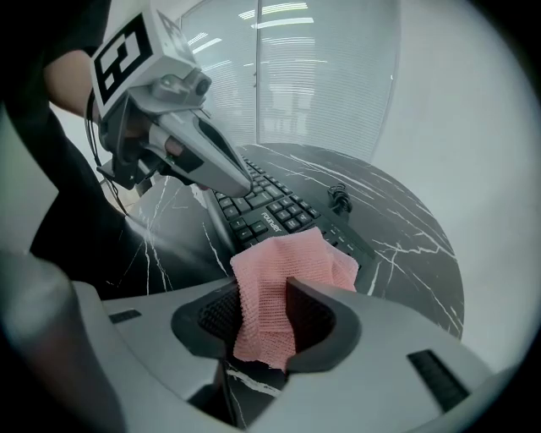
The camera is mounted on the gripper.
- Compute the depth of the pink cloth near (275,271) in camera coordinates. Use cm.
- The estimated depth of the pink cloth near (275,271) from the camera is 12 centimeters.
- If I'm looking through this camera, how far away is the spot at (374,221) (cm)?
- In camera coordinates, the spot at (374,221) has a depth of 19 centimeters.
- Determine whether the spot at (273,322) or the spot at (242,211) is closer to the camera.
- Between the spot at (273,322) and the spot at (242,211), the one more in the foreground is the spot at (273,322).
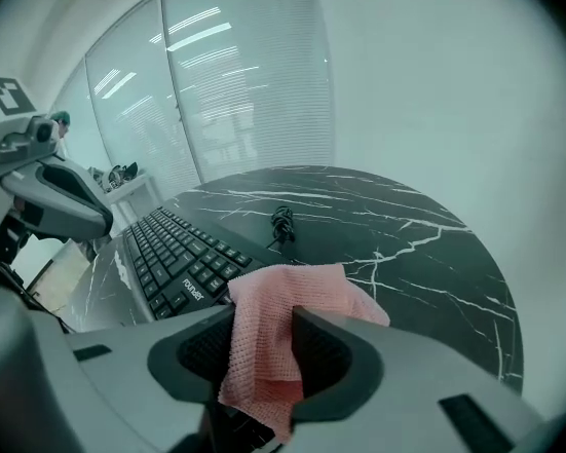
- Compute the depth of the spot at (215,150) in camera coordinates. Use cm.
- The estimated depth of the spot at (215,150) from the camera is 106 centimeters.
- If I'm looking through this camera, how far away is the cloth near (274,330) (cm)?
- In camera coordinates, the cloth near (274,330) has a depth of 10 centimeters.
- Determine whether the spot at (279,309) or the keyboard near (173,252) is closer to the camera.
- Between the spot at (279,309) and the keyboard near (173,252), the one more in the foreground is the spot at (279,309).
